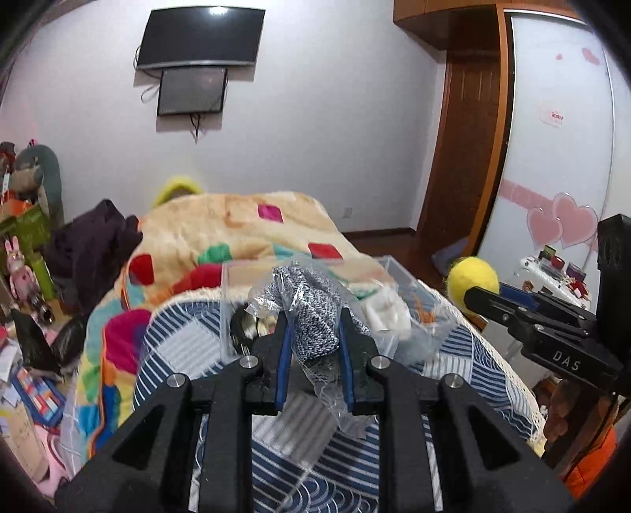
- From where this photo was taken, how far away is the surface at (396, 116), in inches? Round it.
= 68
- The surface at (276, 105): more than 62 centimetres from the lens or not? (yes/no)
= yes
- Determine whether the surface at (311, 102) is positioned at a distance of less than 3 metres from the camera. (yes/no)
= yes
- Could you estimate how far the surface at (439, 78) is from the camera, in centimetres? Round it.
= 166
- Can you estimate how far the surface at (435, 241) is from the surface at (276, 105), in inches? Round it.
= 72
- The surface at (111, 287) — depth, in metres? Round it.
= 0.48
